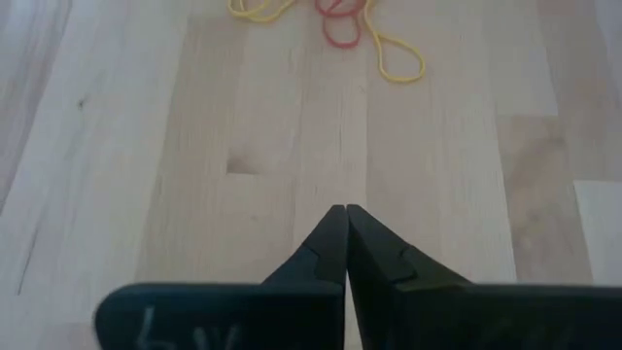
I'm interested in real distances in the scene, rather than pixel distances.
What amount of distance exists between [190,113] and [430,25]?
0.198m

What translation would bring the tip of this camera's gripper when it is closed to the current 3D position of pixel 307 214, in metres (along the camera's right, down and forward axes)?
(-0.012, 0.007, 0.093)

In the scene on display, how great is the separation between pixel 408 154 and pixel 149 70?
198 mm

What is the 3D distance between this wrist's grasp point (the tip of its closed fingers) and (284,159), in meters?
0.111

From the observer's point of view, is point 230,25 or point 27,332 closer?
point 27,332

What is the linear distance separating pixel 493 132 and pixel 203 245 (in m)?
0.211

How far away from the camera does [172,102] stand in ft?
0.738

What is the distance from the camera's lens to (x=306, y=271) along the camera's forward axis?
63 mm

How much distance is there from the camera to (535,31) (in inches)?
9.86

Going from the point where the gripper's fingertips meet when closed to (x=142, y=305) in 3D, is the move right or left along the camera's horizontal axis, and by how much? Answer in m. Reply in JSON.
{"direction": "left", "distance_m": 0.029}

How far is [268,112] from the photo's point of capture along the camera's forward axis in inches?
8.82

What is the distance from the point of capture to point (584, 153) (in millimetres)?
219

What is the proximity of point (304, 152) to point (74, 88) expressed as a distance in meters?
0.174

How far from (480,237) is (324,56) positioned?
16.7 centimetres

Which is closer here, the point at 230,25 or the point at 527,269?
the point at 527,269

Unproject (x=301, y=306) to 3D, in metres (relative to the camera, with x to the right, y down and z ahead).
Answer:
(-0.001, 0.014, 0.034)

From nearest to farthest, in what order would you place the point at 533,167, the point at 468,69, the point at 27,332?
the point at 27,332 < the point at 533,167 < the point at 468,69

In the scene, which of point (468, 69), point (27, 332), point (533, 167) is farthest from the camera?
point (468, 69)

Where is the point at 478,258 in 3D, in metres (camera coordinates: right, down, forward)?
(0.106, 0.053, 0.196)

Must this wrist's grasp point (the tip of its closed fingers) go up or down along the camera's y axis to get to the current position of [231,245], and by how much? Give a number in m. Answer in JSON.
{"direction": "down", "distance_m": 0.026}

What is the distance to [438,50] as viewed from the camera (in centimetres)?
24.3

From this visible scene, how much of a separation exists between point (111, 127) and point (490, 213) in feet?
0.862

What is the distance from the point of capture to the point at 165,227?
198 millimetres

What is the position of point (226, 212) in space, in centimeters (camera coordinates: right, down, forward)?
(-5.3, 2.5, 20.2)

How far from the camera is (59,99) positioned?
8.81 inches

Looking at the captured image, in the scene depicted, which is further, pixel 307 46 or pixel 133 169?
pixel 307 46

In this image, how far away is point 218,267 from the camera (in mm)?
192
